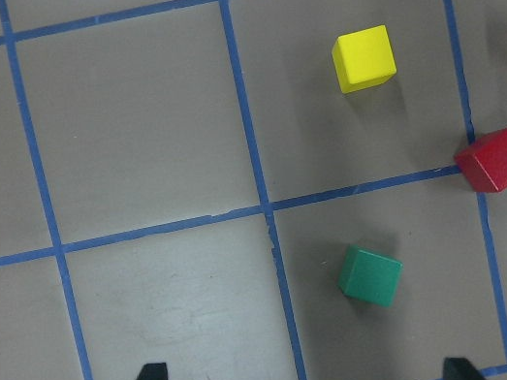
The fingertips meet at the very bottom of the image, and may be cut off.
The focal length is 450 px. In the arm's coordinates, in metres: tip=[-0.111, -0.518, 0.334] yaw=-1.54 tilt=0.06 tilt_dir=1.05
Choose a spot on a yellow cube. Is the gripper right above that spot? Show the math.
Yellow cube: pixel (363, 54)
Where the gripper would land: (294, 237)
Gap right in the image ≈ 0.069 m
Gap up in the image ≈ 0.187 m
Image right, in the arm's axes = (cos(yaw), sin(yaw)) = (cos(-1.54), sin(-1.54)) = (0.031, -1.000)
Image up, in the arm's axes = (-sin(yaw), cos(yaw)) = (1.000, 0.031)
Move = gap right · image right + gap up · image up = 0.069 · (0.031, -1.000) + 0.187 · (1.000, 0.031) = (0.189, -0.063) m
Goal = tip + move = (-0.111, -0.518) + (0.189, -0.063) = (0.078, -0.581) m
Distance to move = √(0.189² + (-0.063)²) = 0.199 m
Lined up (within 0.02 m)? 0.199 ≥ 0.02, so no
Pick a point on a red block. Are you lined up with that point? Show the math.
Red block: pixel (498, 159)
Where the gripper would land: (294, 237)
Gap right in the image ≈ 0.204 m
Gap up in the image ≈ 0.083 m
Image right, in the arm's axes = (cos(yaw), sin(yaw)) = (cos(-1.54), sin(-1.54)) = (0.031, -1.000)
Image up, in the arm's axes = (-sin(yaw), cos(yaw)) = (1.000, 0.031)
Move = gap right · image right + gap up · image up = 0.204 · (0.031, -1.000) + 0.083 · (1.000, 0.031) = (0.089, -0.201) m
Goal = tip + move = (-0.111, -0.518) + (0.089, -0.201) = (-0.022, -0.719) m
Distance to move = √(0.089² + (-0.201)²) = 0.220 m
Lined up (within 0.02 m)? 0.220 ≥ 0.02, so no
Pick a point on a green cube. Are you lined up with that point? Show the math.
Green cube: pixel (371, 274)
Where the gripper would land: (294, 237)
Gap right in the image ≈ 0.080 m
Gap up in the image ≈ -0.034 m
Image right, in the arm's axes = (cos(yaw), sin(yaw)) = (cos(-1.54), sin(-1.54)) = (0.031, -1.000)
Image up, in the arm's axes = (-sin(yaw), cos(yaw)) = (1.000, 0.031)
Move = gap right · image right + gap up · image up = 0.080 · (0.031, -1.000) + (-0.034) · (1.000, 0.031) = (-0.032, -0.081) m
Goal = tip + move = (-0.111, -0.518) + (-0.032, -0.081) = (-0.143, -0.599) m
Distance to move = √((-0.032)² + (-0.081)²) = 0.087 m
Lined up (within 0.02 m)? 0.087 ≥ 0.02, so no
